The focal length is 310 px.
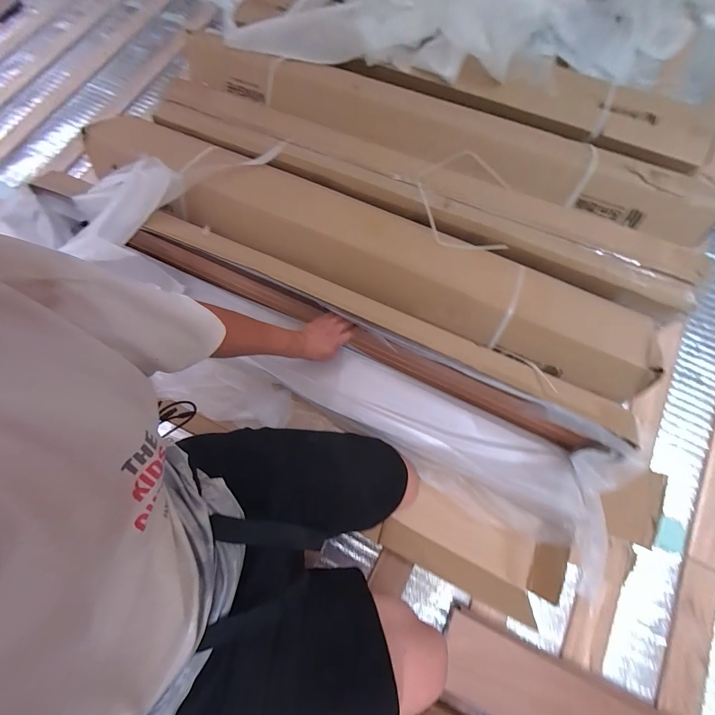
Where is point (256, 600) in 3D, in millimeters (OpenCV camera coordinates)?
(-141, 339, 438)

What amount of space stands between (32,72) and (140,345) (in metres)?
1.70

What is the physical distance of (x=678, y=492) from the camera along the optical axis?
740mm

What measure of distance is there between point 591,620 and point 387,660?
21.68 inches

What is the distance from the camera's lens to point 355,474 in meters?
0.60

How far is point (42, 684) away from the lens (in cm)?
21.8

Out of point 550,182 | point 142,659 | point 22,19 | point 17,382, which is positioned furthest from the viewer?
point 22,19

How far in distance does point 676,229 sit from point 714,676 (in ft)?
3.10

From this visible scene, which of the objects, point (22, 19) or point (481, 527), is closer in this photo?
point (481, 527)

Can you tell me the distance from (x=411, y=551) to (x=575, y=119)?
1.21m

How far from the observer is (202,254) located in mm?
785

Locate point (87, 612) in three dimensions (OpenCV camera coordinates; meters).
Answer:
(-0.222, 0.209, 0.258)

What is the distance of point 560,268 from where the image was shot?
2.405ft

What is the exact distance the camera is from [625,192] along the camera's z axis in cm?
73.7

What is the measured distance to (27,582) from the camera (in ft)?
0.67

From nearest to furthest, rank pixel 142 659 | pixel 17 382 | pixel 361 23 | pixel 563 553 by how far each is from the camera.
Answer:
pixel 17 382, pixel 142 659, pixel 563 553, pixel 361 23

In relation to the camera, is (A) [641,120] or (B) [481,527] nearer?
(B) [481,527]

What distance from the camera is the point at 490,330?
2.280 feet

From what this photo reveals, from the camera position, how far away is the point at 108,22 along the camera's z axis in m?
1.24

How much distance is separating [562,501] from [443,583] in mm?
326

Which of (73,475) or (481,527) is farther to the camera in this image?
(481,527)

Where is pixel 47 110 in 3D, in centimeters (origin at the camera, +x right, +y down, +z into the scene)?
(-108.9, -87.0, 110.5)

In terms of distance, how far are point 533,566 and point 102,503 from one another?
806mm
